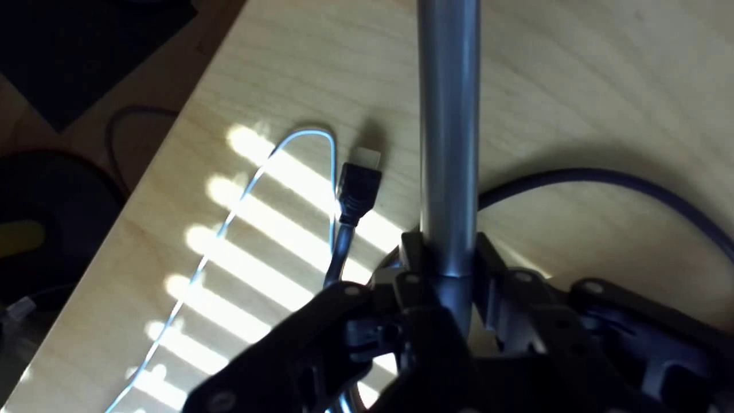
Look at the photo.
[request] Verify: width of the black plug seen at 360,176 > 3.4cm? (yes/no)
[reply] no
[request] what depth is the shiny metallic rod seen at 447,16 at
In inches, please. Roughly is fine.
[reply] 5in
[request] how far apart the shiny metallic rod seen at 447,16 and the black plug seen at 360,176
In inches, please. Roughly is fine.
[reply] 4in
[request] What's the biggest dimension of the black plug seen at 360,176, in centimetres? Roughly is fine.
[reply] 4cm
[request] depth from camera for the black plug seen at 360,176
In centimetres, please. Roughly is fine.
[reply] 22cm
